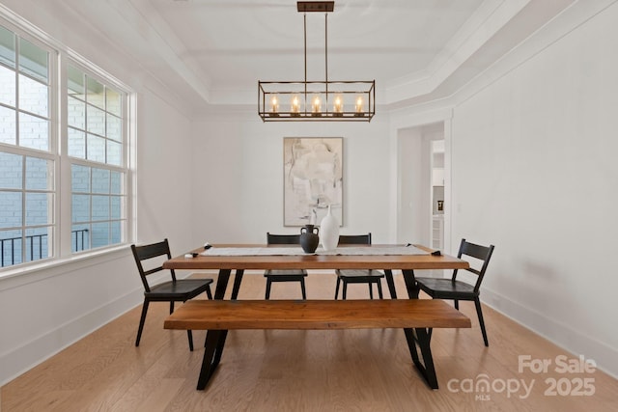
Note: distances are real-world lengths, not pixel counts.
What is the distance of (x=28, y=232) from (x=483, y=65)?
4553 millimetres

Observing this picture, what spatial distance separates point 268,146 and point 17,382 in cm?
412

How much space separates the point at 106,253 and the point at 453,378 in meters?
3.12

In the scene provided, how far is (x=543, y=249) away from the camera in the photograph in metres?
2.92

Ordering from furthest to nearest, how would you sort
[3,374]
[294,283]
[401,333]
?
[294,283]
[401,333]
[3,374]

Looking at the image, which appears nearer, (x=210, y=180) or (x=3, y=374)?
(x=3, y=374)

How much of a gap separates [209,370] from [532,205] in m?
3.10

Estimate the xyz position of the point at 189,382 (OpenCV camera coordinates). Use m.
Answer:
(-0.77, 1.14, 2.10)

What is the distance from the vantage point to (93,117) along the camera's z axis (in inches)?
124

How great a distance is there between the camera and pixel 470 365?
2.33 metres

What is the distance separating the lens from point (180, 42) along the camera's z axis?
368 centimetres

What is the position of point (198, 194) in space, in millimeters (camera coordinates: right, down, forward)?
(-1841, -193, 5414)

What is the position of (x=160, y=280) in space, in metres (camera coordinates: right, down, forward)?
(-1.95, 0.98, 4.28)

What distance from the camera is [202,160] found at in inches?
213

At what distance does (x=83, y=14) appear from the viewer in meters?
2.67

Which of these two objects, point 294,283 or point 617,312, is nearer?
point 617,312

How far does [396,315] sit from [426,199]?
13.3 ft

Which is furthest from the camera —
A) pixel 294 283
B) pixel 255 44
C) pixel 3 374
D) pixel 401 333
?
pixel 294 283

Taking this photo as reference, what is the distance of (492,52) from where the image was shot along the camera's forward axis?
3.25 metres

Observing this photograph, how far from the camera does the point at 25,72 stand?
2393mm

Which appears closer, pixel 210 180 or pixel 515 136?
pixel 515 136

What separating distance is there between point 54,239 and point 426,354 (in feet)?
9.62

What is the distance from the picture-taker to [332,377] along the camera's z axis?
2.16 meters
